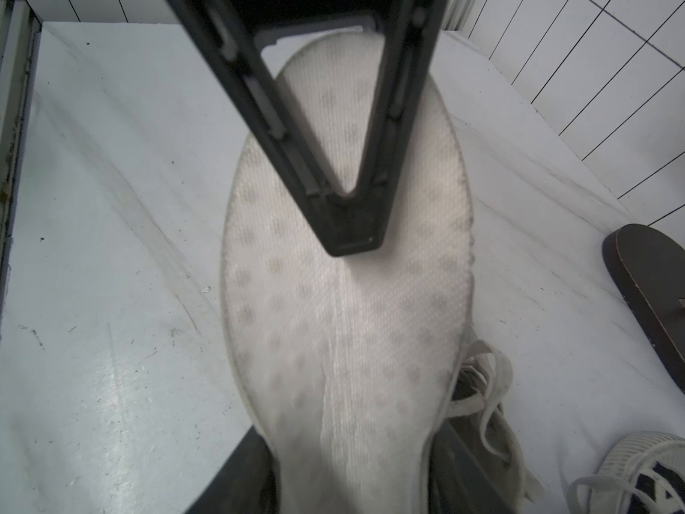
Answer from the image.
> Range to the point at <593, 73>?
The picture puts the point at <593, 73> at a depth of 0.429 m.
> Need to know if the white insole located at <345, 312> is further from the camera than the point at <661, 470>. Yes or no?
No
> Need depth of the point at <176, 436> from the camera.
From the viewpoint of this photo, the point at <176, 436> is 0.196 m away.
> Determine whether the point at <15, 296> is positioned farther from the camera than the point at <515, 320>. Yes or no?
No
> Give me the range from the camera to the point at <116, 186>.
The depth of the point at <116, 186> is 0.278 m.
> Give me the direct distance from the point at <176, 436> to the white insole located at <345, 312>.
Straight-line distance, the point at <176, 436> to the white insole located at <345, 312>: 0.188 m.
